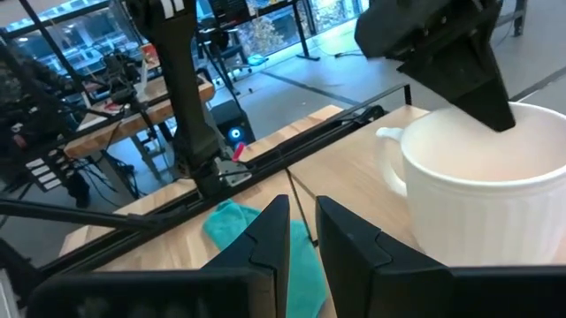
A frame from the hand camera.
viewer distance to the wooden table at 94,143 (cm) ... 139.0
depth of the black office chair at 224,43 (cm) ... 397.0
